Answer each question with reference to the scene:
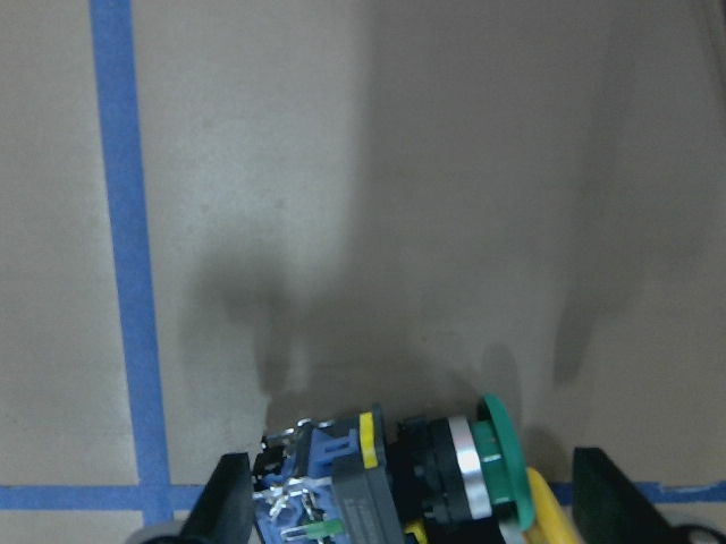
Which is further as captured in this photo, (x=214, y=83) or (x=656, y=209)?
(x=656, y=209)

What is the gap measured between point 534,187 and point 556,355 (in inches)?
2.18

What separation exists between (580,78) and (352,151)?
0.212 ft

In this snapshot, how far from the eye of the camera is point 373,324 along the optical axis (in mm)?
160

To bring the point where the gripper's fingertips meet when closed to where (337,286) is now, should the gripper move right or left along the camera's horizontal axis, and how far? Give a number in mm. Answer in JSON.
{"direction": "left", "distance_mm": 21}

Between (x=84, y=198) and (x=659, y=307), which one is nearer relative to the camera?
(x=84, y=198)

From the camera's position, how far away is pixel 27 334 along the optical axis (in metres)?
0.15

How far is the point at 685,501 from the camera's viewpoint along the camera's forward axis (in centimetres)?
19.2

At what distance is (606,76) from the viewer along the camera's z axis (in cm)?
14.2

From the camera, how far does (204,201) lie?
144mm

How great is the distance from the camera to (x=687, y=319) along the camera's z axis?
16.8 centimetres

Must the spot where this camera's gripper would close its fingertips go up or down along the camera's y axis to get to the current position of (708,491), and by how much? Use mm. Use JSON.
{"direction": "down", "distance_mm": 22}

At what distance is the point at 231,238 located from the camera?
0.486 ft

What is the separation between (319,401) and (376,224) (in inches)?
2.37

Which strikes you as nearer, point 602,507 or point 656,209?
point 602,507

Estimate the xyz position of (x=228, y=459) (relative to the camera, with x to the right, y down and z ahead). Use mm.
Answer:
(-37, 50, 141)

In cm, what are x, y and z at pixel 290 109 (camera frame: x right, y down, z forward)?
(-2.0, -4.3, 13.9)

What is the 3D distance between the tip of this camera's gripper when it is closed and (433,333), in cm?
4.0

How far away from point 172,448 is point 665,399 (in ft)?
0.54

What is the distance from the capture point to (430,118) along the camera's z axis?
0.467 ft

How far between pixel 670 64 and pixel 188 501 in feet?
0.65

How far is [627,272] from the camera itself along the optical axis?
16.1 cm

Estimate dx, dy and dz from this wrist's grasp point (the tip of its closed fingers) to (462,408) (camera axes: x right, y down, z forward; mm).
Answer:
(19, -13, 12)

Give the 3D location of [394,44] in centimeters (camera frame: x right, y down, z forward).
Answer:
(0.7, -5.9, 13.6)

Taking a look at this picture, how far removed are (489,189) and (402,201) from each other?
0.03 m
